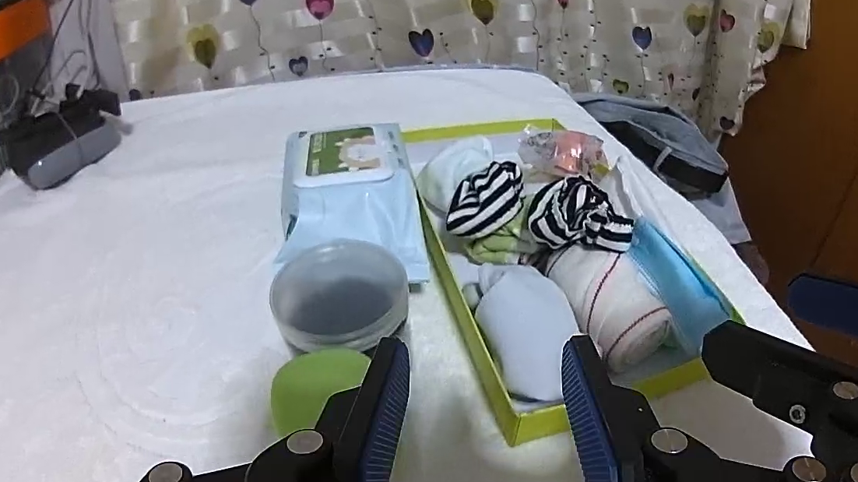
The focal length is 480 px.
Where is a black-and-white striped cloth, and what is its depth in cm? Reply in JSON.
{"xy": [571, 209], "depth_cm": 27.3}
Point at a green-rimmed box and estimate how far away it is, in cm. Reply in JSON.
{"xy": [519, 427], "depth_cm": 20.7}
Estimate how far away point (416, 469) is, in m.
0.208
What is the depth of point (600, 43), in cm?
91.6
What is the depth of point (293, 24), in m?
0.678
